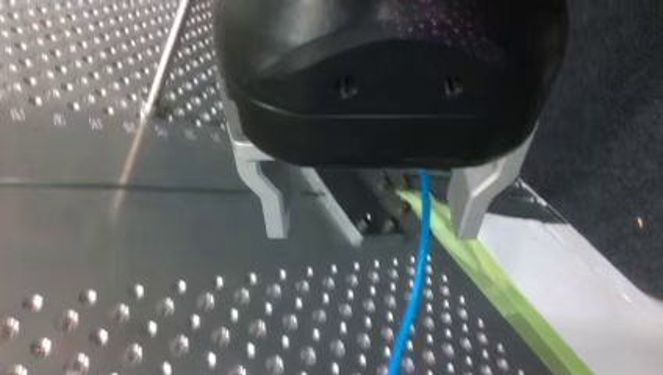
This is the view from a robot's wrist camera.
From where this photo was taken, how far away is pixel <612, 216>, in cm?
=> 60.3 centimetres
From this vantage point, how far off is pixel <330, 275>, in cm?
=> 29.0 centimetres
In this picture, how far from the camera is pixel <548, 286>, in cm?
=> 43.7 centimetres
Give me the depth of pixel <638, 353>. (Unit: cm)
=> 42.7 centimetres
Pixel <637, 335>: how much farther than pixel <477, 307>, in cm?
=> 11.0 centimetres
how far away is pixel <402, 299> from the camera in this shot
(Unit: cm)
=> 30.9 centimetres
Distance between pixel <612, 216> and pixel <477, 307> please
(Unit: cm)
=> 35.9 centimetres
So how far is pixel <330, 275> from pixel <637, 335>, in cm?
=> 34.7 centimetres
